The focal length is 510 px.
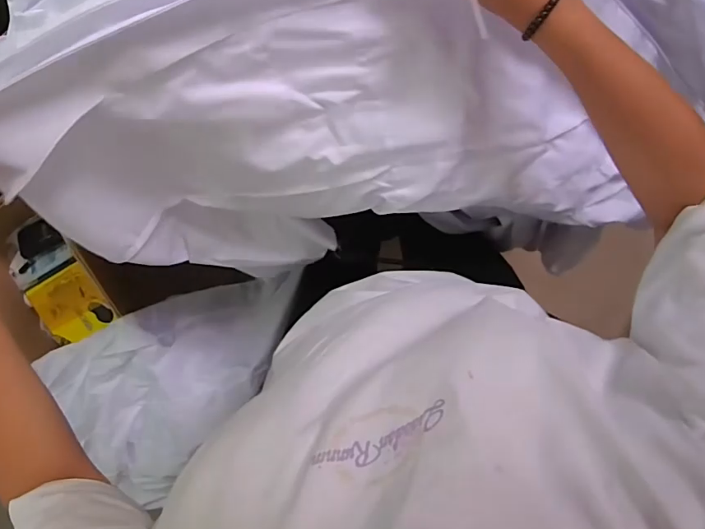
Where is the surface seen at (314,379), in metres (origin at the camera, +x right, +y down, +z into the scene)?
(-0.022, 0.072, 0.310)

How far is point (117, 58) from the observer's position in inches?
11.02

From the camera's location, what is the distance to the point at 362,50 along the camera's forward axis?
13.61 inches

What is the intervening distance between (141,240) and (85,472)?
0.746 feet

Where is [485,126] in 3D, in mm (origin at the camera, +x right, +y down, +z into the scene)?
(109, -107, 387)

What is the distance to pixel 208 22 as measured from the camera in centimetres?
29.1

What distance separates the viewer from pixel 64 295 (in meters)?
0.799

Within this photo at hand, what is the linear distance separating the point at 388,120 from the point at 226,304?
579 millimetres

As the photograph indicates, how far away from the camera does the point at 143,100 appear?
0.314 meters

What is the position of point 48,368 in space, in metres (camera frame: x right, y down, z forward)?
(-0.569, 0.222, 0.833)

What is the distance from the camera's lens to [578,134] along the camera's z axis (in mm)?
428

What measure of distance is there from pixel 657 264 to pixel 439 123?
0.640 feet

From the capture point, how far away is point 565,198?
452mm

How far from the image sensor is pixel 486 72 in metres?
0.366

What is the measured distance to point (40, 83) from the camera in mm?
266
